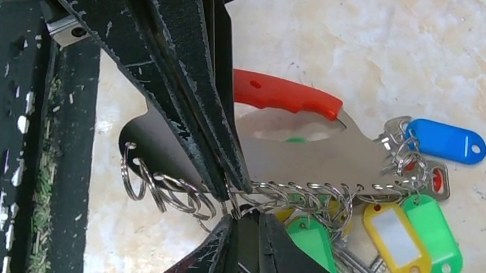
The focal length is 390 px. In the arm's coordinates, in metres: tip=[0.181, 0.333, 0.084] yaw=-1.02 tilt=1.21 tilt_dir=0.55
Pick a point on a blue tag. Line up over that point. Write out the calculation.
Blue tag: pixel (443, 141)
Where the gripper would land: (251, 250)
Error right in the picture ≈ 0.110 m
Error up in the picture ≈ 0.060 m
Picture right, in the arm's axes = (cos(yaw), sin(yaw)) = (cos(-1.02), sin(-1.02)) = (0.523, -0.852)
Picture up, in the arm's axes = (-sin(yaw), cos(yaw)) = (0.852, 0.523)
Move = error right × picture right + error up × picture up = 0.110 × (0.523, -0.852) + 0.060 × (0.852, 0.523) = (0.109, -0.062) m
Goal = tip + move = (0.181, 0.333) + (0.109, -0.062) = (0.290, 0.271) m
Distance to move = √(0.109² + (-0.062)²) = 0.125 m
Lined up to begin with (within 0.02 m)? 0.125 ≥ 0.02, so no
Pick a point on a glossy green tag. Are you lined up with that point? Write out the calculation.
Glossy green tag: pixel (423, 211)
Where the gripper would land: (251, 250)
Error right in the picture ≈ 0.094 m
Error up in the picture ≈ 0.020 m
Picture right, in the arm's axes = (cos(yaw), sin(yaw)) = (cos(-1.02), sin(-1.02)) = (0.523, -0.852)
Picture up, in the arm's axes = (-sin(yaw), cos(yaw)) = (0.852, 0.523)
Move = error right × picture right + error up × picture up = 0.094 × (0.523, -0.852) + 0.020 × (0.852, 0.523) = (0.066, -0.070) m
Goal = tip + move = (0.181, 0.333) + (0.066, -0.070) = (0.247, 0.263) m
Distance to move = √(0.066² + (-0.070)²) = 0.096 m
Lined up (within 0.02 m)? 0.096 ≥ 0.02, so no
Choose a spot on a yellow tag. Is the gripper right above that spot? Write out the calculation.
Yellow tag: pixel (401, 247)
Where the gripper would land: (251, 250)
Error right in the picture ≈ 0.081 m
Error up in the picture ≈ 0.001 m
Picture right, in the arm's axes = (cos(yaw), sin(yaw)) = (cos(-1.02), sin(-1.02)) = (0.523, -0.852)
Picture up, in the arm's axes = (-sin(yaw), cos(yaw)) = (0.852, 0.523)
Move = error right × picture right + error up × picture up = 0.081 × (0.523, -0.852) + 0.001 × (0.852, 0.523) = (0.043, -0.068) m
Goal = tip + move = (0.181, 0.333) + (0.043, -0.068) = (0.224, 0.265) m
Distance to move = √(0.043² + (-0.068)²) = 0.080 m
Lined up (within 0.02 m)? 0.080 ≥ 0.02, so no
